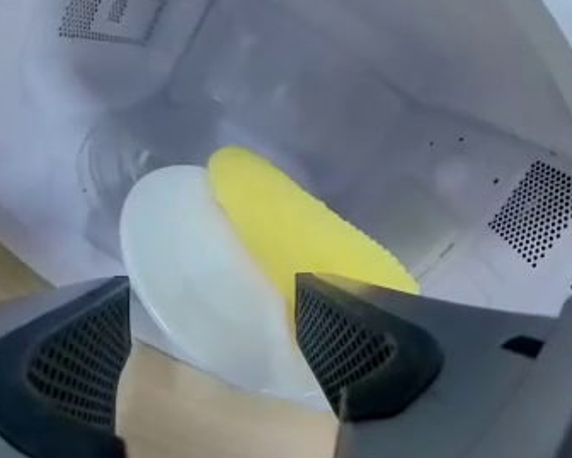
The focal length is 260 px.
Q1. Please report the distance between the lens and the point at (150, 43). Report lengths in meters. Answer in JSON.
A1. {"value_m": 0.172}

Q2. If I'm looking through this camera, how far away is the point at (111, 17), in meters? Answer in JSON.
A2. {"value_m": 0.105}

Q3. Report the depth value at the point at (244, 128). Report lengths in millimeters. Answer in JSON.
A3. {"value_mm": 284}

